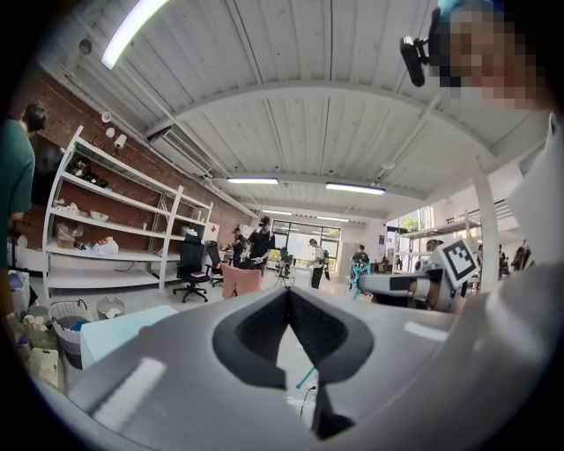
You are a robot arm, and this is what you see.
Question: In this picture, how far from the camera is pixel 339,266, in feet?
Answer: 16.1

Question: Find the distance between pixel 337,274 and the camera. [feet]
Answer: 15.9

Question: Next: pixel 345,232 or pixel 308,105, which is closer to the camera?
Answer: pixel 308,105

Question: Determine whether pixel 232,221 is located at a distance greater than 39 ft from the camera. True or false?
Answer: False.

